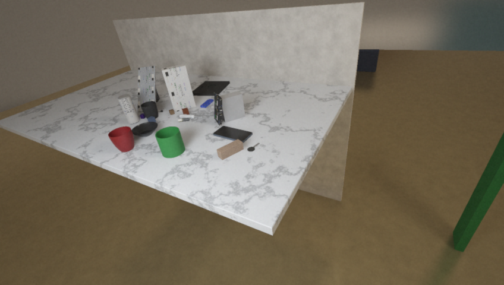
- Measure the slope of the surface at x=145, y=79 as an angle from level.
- 43°
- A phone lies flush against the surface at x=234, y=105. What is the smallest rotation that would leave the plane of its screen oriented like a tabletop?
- 90°
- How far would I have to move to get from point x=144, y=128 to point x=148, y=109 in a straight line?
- 0.11 meters
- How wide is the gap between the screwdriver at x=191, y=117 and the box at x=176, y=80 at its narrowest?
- 0.08 meters
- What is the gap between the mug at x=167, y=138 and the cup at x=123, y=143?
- 0.10 meters
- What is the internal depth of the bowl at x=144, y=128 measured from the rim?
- 0.03 meters
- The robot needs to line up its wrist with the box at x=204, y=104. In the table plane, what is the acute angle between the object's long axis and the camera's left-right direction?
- 68°
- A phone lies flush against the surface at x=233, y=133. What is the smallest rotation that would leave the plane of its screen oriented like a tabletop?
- 0°
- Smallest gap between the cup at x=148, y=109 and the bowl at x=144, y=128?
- 0.08 meters
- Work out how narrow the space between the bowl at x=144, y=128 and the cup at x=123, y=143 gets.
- 0.02 meters
